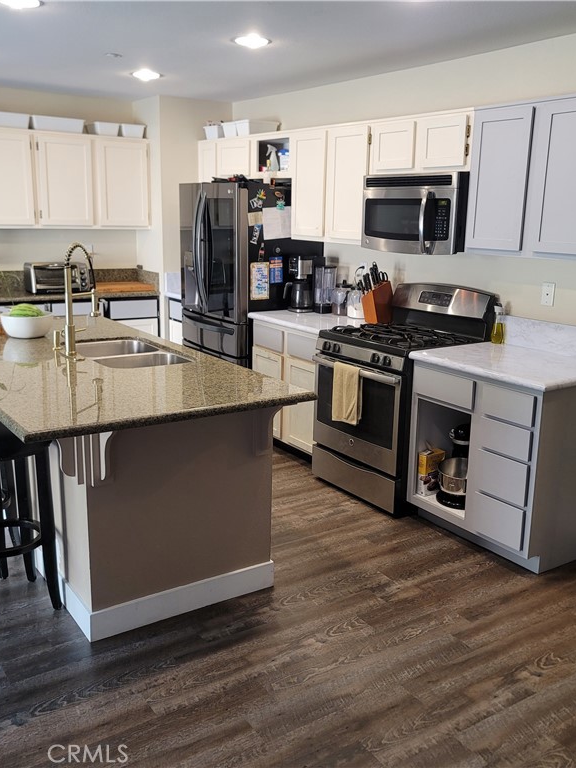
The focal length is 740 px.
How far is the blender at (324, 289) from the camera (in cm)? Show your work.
Edge pixels: (326, 264), (322, 313)
True span ≈ 34.4 cm
Apparent span = √((326 - 322)² + (313 - 264)²) = 49 px
Distance = focal length × true span / apparent span = 740 × 34.4 / 49 = 519.5 cm
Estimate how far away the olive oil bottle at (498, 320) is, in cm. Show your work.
Edge pixels: (500, 302), (497, 344)
True span ≈ 22.9 cm
Apparent span = √((500 - 497)² + (344 - 302)²) = 42 px
Distance = focal length × true span / apparent span = 740 × 22.9 / 42 = 403.5 cm
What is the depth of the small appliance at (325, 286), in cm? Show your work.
Edge pixels: (326, 264), (323, 313)
True span ≈ 34.4 cm
Apparent span = √((326 - 323)² + (313 - 264)²) = 49 px
Distance = focal length × true span / apparent span = 740 × 34.4 / 49 = 519.5 cm
